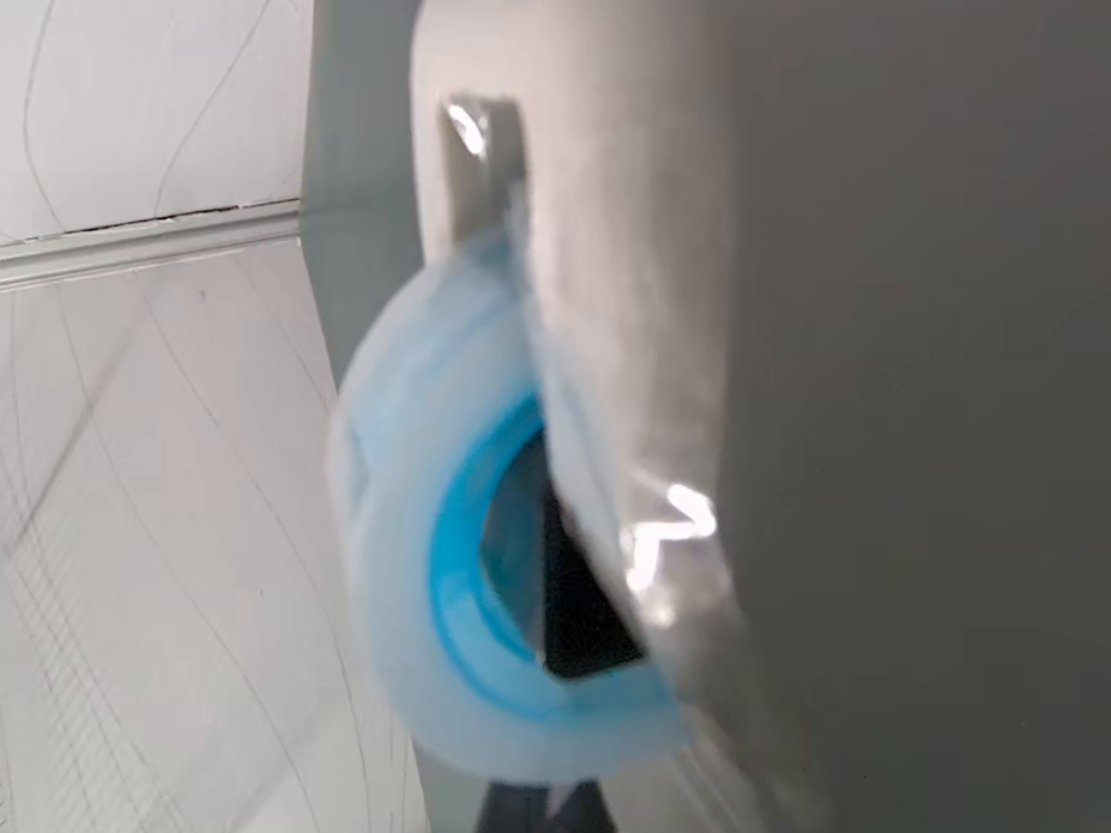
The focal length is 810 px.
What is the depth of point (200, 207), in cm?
77.8
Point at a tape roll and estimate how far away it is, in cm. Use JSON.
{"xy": [436, 422], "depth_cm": 6.2}
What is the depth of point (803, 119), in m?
0.044
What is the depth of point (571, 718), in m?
0.072
